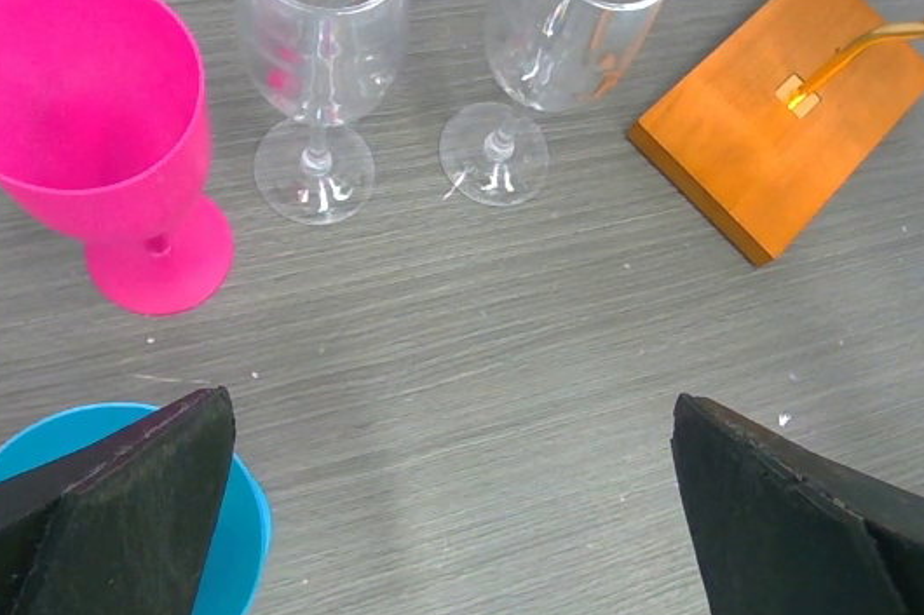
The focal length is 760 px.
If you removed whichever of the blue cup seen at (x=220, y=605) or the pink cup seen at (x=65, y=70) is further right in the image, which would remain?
the pink cup
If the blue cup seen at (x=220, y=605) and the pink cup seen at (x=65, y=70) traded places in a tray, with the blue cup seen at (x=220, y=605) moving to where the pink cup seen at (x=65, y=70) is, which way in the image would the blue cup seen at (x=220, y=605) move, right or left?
left
